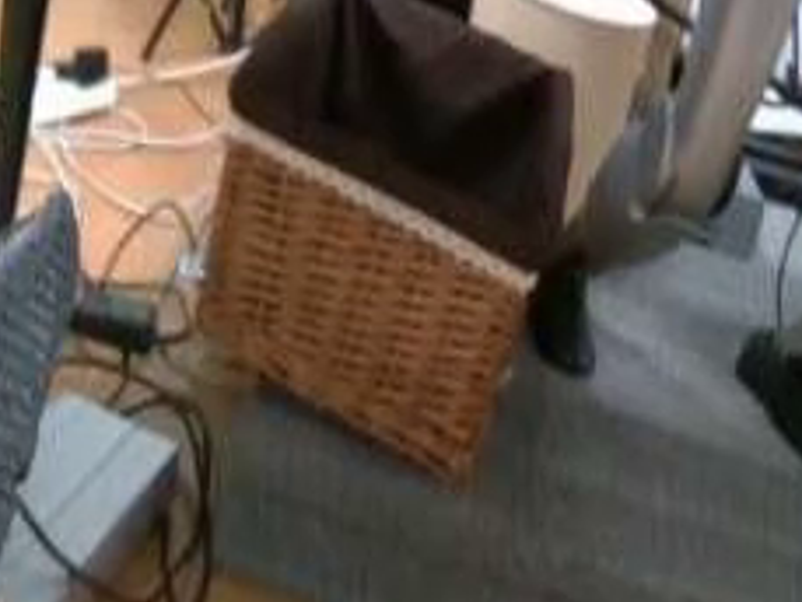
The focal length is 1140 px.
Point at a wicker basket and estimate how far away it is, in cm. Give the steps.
Position in the image: (351, 299)
Edge pixels: (216, 228), (499, 382)
Size in the image = √((499 − 216)² + (382 − 228)²) = 322 px
True size ≈ 28.9 cm
Distance = focal length × true size ÷ size in the image = 1140 × 28.9 ÷ 322 = 102.3 cm
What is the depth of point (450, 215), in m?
1.031
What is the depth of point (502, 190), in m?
1.387
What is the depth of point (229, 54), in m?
2.170
